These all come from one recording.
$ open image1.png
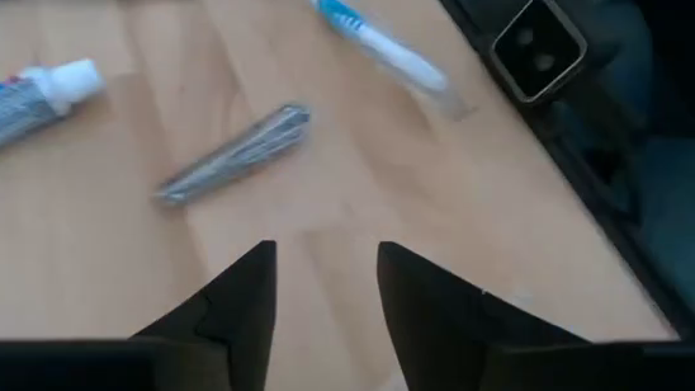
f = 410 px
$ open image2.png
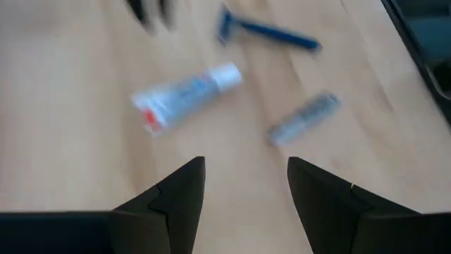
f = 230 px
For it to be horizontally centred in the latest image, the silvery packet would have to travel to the left.
